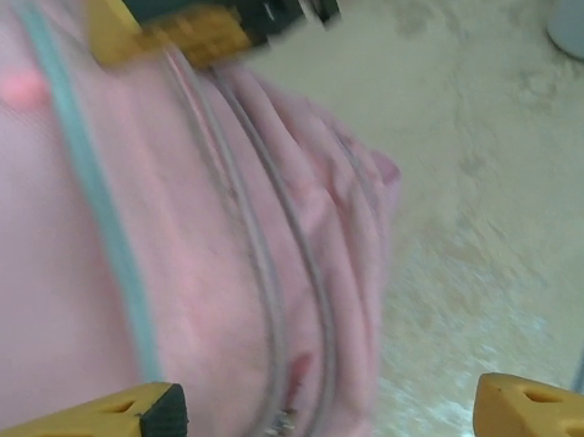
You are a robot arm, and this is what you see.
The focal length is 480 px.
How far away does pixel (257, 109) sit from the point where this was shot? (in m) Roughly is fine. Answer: 0.25 m.
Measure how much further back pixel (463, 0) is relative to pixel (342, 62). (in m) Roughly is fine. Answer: 0.07 m.
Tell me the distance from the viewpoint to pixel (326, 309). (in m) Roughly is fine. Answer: 0.22 m.
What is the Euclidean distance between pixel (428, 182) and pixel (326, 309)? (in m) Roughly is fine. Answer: 0.17 m.
